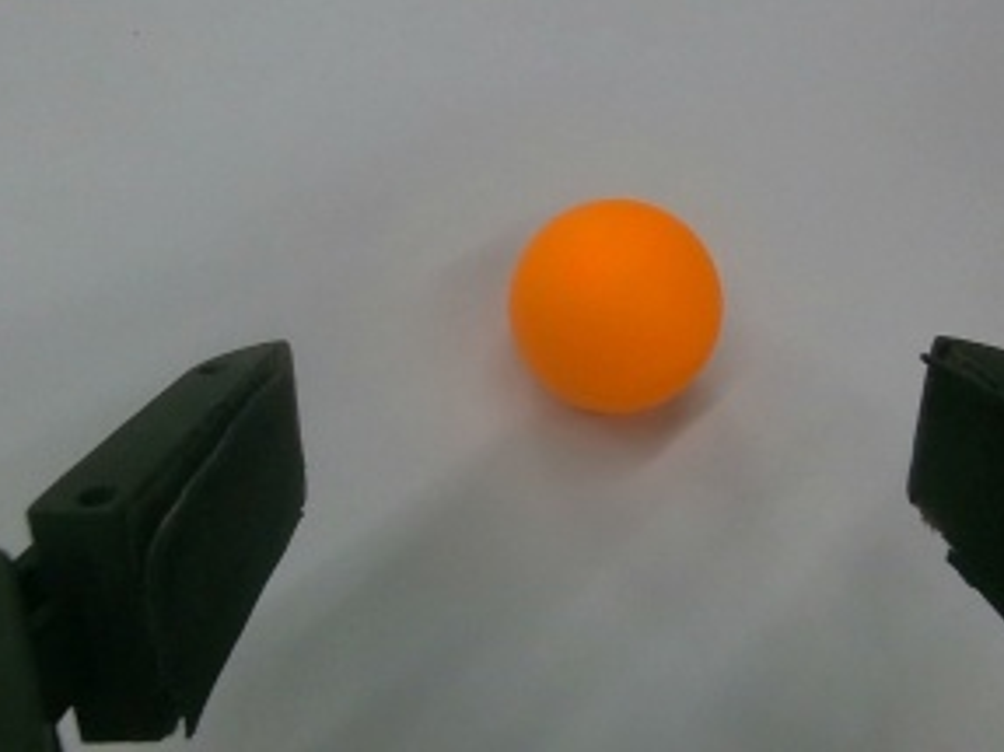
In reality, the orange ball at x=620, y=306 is 4cm wide.
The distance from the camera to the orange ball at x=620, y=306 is 13cm.
